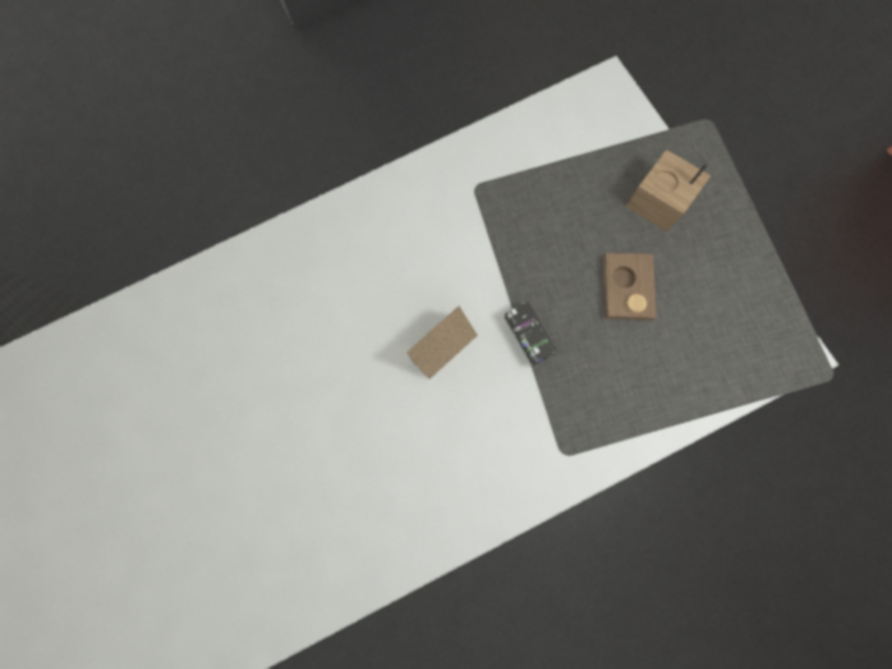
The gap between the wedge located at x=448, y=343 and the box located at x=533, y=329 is 4.4cm.
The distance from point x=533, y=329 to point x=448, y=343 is 11.6cm.
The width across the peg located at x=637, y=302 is 2.4cm.
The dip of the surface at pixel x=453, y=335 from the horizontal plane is 58 degrees.
